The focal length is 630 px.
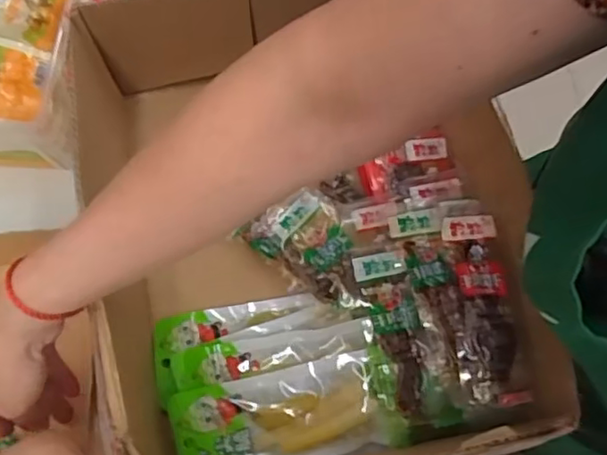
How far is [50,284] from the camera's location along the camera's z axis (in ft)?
1.127

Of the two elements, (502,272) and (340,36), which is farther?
(502,272)

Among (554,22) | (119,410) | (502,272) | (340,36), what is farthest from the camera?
(502,272)

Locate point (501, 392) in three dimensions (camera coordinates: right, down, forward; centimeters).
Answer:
(13.0, 10.8, 42.7)

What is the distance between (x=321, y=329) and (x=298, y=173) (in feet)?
0.652

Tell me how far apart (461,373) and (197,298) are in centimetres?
21.8

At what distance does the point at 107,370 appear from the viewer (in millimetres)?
380

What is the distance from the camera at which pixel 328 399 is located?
0.481 metres

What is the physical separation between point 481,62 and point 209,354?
0.315m

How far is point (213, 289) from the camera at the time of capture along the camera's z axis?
528 millimetres

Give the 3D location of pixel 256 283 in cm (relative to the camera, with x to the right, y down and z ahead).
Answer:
(-4.0, 4.6, 52.9)

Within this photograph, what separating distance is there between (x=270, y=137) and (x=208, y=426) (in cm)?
26.4

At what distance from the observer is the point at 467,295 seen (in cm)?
44.1

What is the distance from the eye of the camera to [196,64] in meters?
0.571

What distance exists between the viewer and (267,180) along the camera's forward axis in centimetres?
32.5

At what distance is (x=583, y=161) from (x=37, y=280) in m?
0.284

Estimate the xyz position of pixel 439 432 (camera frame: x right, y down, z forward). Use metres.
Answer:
(0.097, 0.147, 0.463)

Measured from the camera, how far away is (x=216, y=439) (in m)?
0.482

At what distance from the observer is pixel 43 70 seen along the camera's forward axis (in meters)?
0.500

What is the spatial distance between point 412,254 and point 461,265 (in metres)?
0.035

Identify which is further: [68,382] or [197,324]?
[197,324]

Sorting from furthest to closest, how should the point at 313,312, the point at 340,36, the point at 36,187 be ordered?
the point at 36,187 > the point at 313,312 > the point at 340,36

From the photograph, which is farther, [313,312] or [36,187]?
[36,187]
